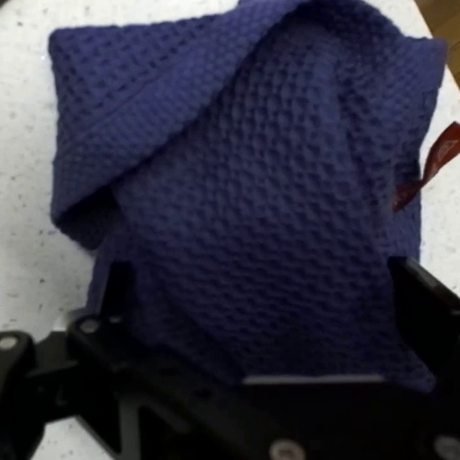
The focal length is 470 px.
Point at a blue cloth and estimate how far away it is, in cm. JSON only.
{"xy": [245, 114], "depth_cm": 13.9}
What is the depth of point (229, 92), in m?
0.139
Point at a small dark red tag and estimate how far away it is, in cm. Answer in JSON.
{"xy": [457, 138], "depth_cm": 16.2}
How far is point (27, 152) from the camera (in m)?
0.179
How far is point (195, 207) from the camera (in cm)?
14.2
